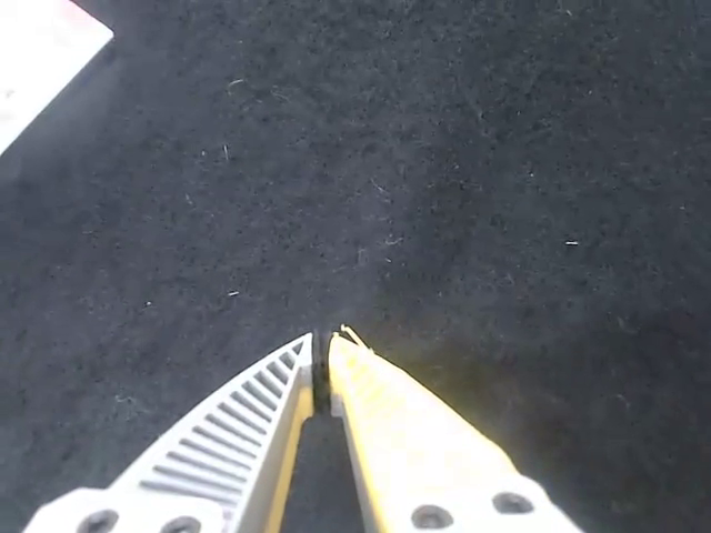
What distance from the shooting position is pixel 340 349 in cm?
12.1

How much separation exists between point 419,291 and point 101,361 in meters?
0.102

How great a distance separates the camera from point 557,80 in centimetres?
18.4

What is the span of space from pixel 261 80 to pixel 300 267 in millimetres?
70

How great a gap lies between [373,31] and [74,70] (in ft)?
0.352

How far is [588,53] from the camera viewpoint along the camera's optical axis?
7.37 inches

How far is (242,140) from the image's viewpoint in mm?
175

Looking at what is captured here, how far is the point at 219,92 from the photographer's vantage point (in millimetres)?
179

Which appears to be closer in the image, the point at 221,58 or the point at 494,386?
the point at 494,386

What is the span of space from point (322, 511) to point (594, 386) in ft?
0.301

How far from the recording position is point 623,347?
0.531 ft

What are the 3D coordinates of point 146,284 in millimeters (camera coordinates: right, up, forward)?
(-63, -8, 162)

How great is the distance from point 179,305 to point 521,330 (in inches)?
4.30

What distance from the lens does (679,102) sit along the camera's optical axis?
184 millimetres

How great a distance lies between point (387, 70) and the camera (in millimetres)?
183

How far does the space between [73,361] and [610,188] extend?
185mm

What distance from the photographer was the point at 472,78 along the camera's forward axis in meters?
0.183

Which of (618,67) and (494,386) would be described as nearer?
(494,386)

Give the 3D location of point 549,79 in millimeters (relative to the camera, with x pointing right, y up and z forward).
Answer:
(75, 66, 184)

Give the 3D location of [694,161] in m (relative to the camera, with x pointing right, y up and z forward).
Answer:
(0.124, 0.035, 0.179)

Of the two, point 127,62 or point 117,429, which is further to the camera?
point 127,62
